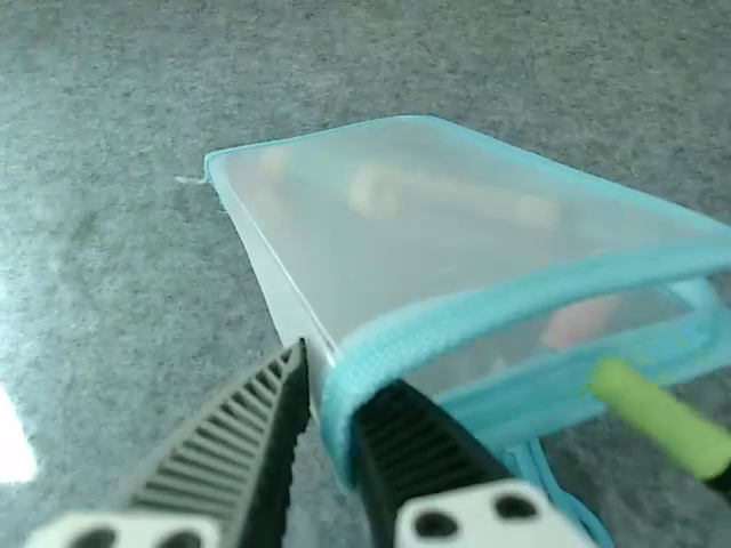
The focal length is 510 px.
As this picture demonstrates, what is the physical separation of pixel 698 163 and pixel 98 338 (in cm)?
29.6

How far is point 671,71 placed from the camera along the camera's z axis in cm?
27.7

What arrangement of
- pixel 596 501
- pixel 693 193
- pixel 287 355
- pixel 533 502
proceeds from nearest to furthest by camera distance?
pixel 533 502, pixel 287 355, pixel 596 501, pixel 693 193

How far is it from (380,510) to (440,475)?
1.1 cm

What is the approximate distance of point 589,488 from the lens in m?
0.196

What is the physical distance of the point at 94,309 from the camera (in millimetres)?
241

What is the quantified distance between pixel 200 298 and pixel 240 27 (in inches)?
6.99

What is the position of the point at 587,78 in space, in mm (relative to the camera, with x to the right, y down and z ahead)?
(120, -107, 278)

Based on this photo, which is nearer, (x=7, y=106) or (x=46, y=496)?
(x=46, y=496)

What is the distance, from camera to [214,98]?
0.959ft

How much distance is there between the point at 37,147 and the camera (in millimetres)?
286

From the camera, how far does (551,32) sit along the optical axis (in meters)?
0.294

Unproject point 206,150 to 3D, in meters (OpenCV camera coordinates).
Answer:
(-0.085, -0.068, 0.277)

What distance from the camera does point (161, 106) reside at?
0.293 metres

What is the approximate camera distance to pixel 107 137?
0.939ft

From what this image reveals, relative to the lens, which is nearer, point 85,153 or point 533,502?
point 533,502

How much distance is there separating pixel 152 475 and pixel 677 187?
0.257m

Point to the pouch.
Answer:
[457, 228]
